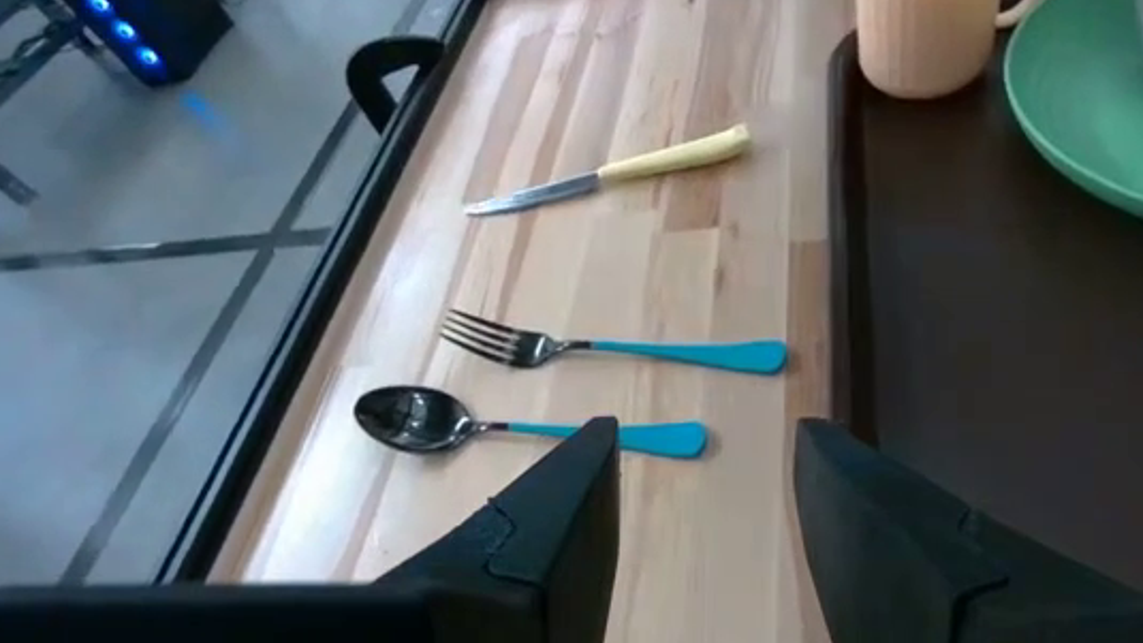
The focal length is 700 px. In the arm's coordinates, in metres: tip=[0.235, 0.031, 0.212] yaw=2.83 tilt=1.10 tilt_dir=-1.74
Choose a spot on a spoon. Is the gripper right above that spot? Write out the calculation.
Spoon: at (415, 417)
Going straight down, the gripper lands: below the picture
Gap right in the picture ≈ -0.198 m
Gap up in the picture ≈ 0.163 m
Picture right, in the arm's axes = (cos(yaw), sin(yaw)) = (cos(2.83), sin(2.83)) = (-0.952, 0.307)
Picture up, in the arm's axes = (-sin(yaw), cos(yaw)) = (-0.307, -0.952)
Move = gap right × picture right + gap up × picture up = -0.198 × (-0.952, 0.307) + 0.163 × (-0.307, -0.952) = (0.138, -0.216) m
New position = tip + move = (0.235, 0.031) + (0.138, -0.216) = (0.373, -0.185) m
Distance to move = √(0.138² + (-0.216)²) = 0.256 m
Lined up (within 0.02 m)? 0.256 ≥ 0.02, so no
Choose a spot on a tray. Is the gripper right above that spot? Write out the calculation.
Tray: at (1084, 353)
Going straight down, the gripper lands: below the picture
Gap right in the picture ≈ 0.143 m
Gap up in the picture ≈ 0.149 m
Picture right, in the arm's axes = (cos(yaw), sin(yaw)) = (cos(2.83), sin(2.83)) = (-0.952, 0.307)
Picture up, in the arm's axes = (-sin(yaw), cos(yaw)) = (-0.307, -0.952)
Move = gap right × picture right + gap up × picture up = 0.143 × (-0.952, 0.307) + 0.149 × (-0.307, -0.952) = (-0.182, -0.098) m
New position = tip + move = (0.235, 0.031) + (-0.182, -0.098) = (0.053, -0.067) m
Distance to move = √((-0.182)² + (-0.098)²) = 0.207 m
Lined up (within 0.02 m)? 0.207 ≥ 0.02, so no
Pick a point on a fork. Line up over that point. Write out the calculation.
Fork: at (509, 347)
Going straight down, the gripper lands: below the picture
Gap right in the picture ≈ -0.153 m
Gap up in the picture ≈ 0.213 m
Picture right, in the arm's axes = (cos(yaw), sin(yaw)) = (cos(2.83), sin(2.83)) = (-0.952, 0.307)
Picture up, in the arm's axes = (-sin(yaw), cos(yaw)) = (-0.307, -0.952)
Move = gap right × picture right + gap up × picture up = -0.153 × (-0.952, 0.307) + 0.213 × (-0.307, -0.952) = (0.080, -0.250) m
New position = tip + move = (0.235, 0.031) + (0.080, -0.250) = (0.315, -0.219) m
Distance to move = √(0.080² + (-0.250)²) = 0.262 m
Lined up before moving (within 0.02 m)? 0.262 ≥ 0.02, so no
